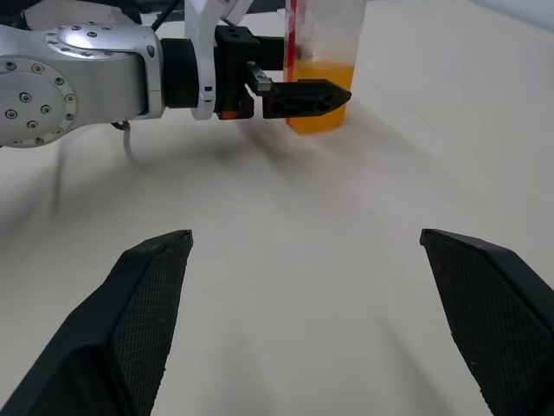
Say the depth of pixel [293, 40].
Roughly 24.8cm from the viewpoint.
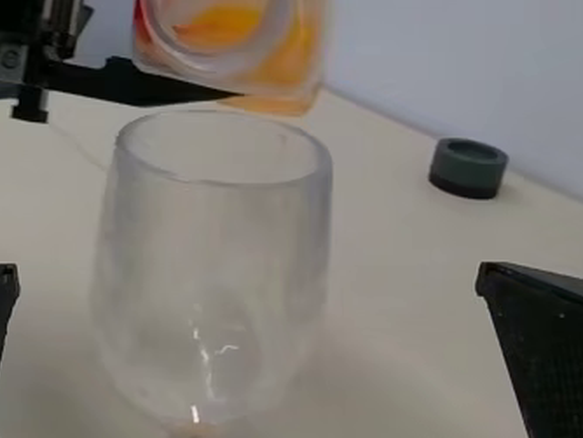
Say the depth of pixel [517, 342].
Roughly 9.9cm from the viewpoint.
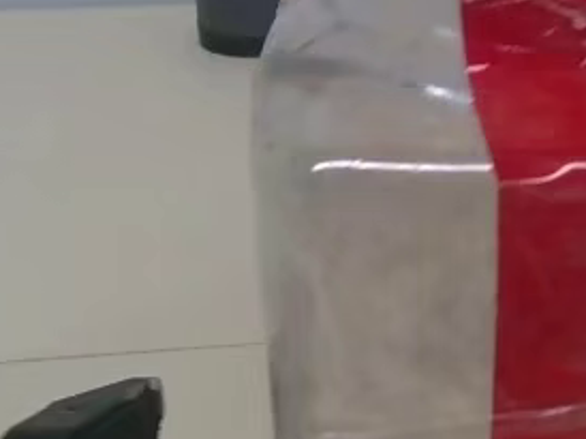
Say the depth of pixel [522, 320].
Roughly 6.2cm from the viewpoint.
